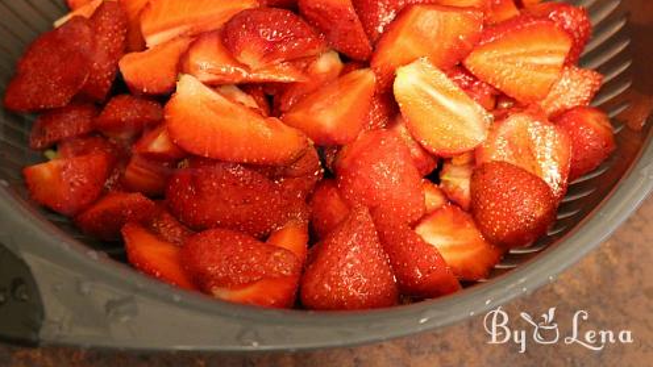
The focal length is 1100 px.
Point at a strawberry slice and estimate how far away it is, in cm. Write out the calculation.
Position in the image: (228, 128)
Edges: (166, 105), (300, 153)
Size in the image = √((300 - 166)² + (153 - 105)²) = 142 px
Real size ≈ 4.0 cm
Depth = focal length × real size / size in the image = 1100 × 4.0 / 142 = 31.0 cm
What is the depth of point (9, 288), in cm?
26.4
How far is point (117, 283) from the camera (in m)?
0.265
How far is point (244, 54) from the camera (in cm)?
31.6
